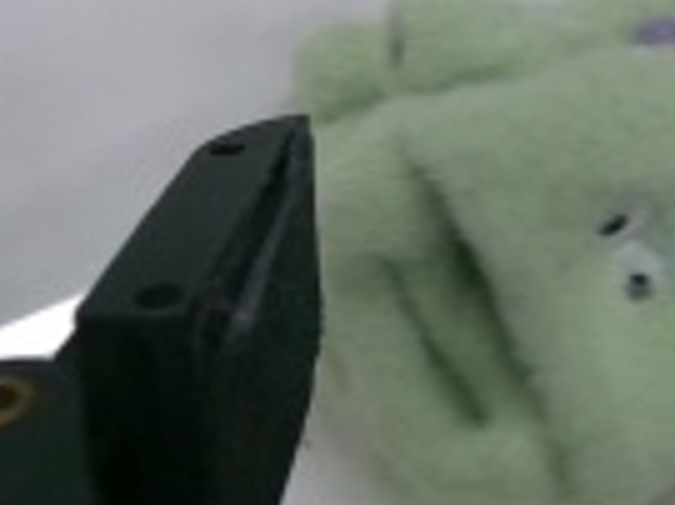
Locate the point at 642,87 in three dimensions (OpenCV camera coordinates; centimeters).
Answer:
(4.4, -2.4, 15.3)

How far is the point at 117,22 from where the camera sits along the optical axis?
0.213m

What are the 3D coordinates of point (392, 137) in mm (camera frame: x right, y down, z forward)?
(8, -17, 156)

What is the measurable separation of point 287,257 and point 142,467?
2.2 centimetres

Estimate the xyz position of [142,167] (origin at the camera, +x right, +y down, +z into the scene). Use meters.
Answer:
(-0.035, -0.016, 0.207)

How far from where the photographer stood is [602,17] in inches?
7.11

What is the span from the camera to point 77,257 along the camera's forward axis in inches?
7.93

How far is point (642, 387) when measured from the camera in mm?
154

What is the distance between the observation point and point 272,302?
0.087 metres

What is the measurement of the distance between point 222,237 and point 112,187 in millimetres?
127

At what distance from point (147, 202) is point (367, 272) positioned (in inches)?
2.27

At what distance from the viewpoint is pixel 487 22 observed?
16.9cm

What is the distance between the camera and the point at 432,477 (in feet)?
0.542

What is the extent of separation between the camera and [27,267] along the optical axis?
200mm

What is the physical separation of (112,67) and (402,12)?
0.215 ft

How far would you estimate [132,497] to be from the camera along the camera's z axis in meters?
0.077

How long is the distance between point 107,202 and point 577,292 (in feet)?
0.304
